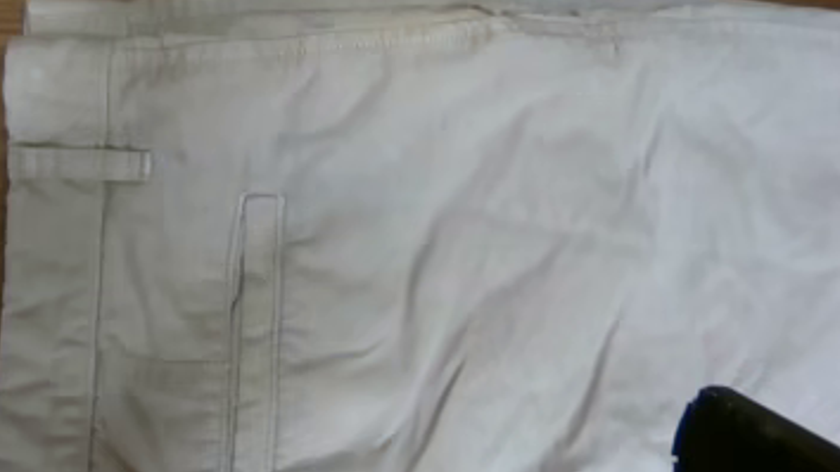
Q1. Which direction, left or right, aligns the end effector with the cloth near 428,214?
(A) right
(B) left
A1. (A)

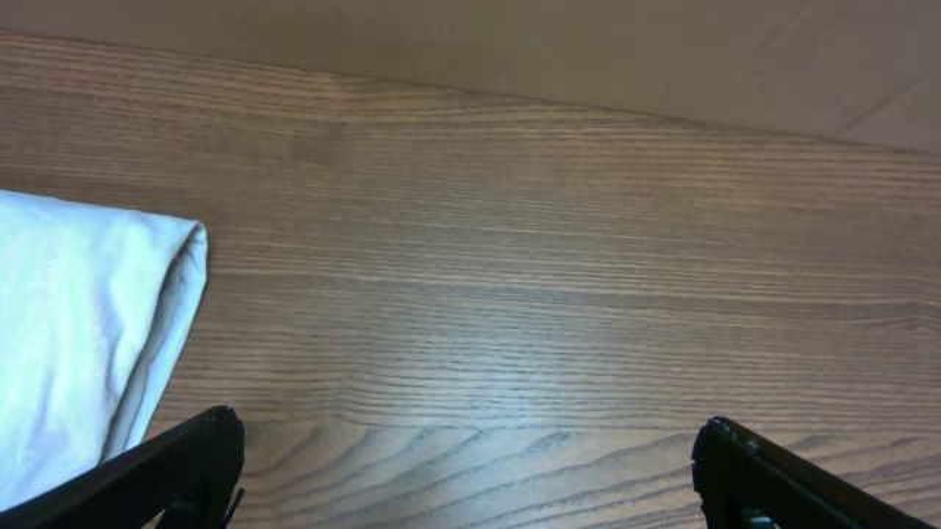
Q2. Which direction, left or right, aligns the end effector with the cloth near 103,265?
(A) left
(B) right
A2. (A)

